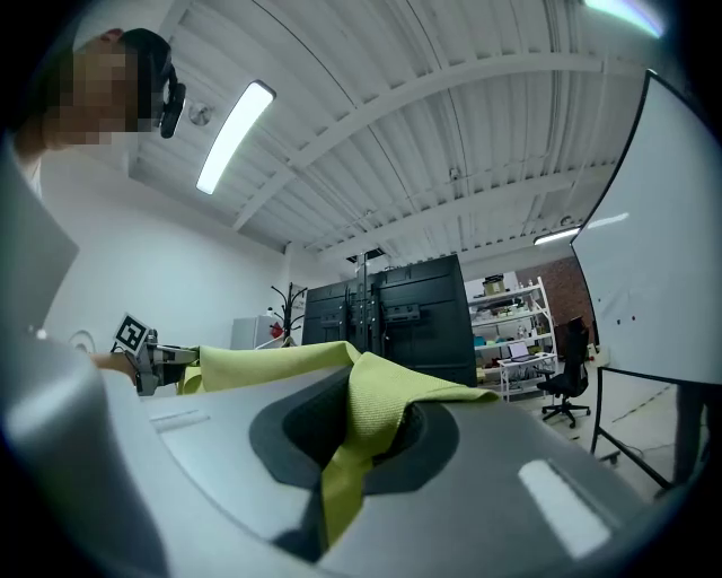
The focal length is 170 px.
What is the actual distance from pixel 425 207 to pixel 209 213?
2980mm

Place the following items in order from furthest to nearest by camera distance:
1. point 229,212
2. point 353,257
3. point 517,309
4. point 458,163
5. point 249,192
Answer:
point 517,309 → point 229,212 → point 249,192 → point 458,163 → point 353,257

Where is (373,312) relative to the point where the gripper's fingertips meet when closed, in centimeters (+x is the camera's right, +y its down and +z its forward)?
(7.4, 8.8, 77.3)

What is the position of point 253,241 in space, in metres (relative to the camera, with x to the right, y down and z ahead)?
(-1.649, -0.676, 2.320)

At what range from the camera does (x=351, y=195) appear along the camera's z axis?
196.3cm

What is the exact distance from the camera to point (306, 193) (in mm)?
1878

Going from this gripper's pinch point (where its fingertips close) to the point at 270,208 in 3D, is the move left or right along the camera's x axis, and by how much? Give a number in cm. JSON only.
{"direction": "left", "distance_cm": 122.1}

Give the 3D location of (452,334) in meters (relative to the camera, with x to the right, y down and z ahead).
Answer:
(0.450, 0.243, 0.760)

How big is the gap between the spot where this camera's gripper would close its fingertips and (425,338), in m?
0.823

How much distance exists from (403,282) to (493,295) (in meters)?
2.691

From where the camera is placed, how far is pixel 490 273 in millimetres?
3033

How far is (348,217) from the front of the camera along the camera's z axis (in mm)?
2314

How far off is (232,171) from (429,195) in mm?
2349

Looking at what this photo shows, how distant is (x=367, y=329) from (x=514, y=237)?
368.0 cm

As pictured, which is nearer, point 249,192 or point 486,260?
point 249,192

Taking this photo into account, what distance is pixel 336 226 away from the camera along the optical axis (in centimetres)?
250.2

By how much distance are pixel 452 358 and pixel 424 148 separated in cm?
182.0

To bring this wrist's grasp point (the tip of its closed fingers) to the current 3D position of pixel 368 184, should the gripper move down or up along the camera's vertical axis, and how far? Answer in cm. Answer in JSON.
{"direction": "up", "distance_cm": 121.4}

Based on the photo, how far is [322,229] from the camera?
2.551 metres

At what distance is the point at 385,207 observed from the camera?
213.3 centimetres

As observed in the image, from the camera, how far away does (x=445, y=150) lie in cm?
134.9

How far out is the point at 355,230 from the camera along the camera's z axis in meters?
2.622

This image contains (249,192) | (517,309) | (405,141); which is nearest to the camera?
(405,141)

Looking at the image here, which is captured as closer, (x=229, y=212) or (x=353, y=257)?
(x=353, y=257)

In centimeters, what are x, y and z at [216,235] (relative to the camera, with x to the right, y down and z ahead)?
(-194.8, -66.9, 184.1)

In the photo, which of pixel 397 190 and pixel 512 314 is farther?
pixel 512 314

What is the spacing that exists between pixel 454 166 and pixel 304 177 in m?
1.640
